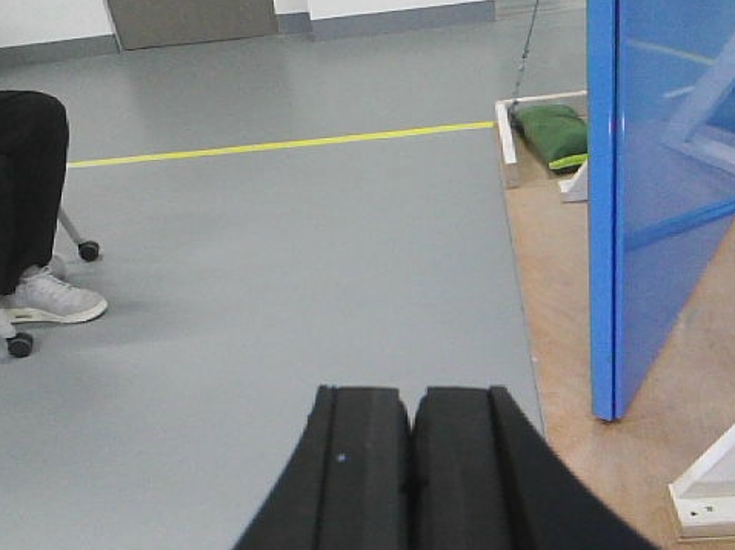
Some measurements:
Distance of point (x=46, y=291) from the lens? 6.5 feet
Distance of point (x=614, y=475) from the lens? 4.1 feet
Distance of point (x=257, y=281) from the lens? 6.6 feet
